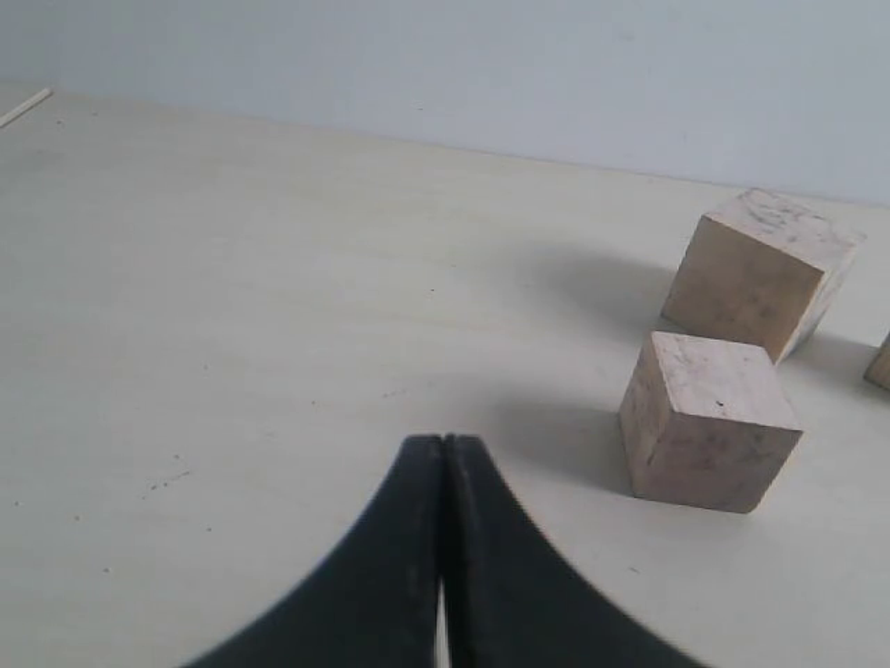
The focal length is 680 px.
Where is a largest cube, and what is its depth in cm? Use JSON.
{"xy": [762, 272], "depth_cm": 40.6}
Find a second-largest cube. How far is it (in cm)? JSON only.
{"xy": [707, 420], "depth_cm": 30.0}
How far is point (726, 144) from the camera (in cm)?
64.7
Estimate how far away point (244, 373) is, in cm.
38.2
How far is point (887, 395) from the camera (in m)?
0.423
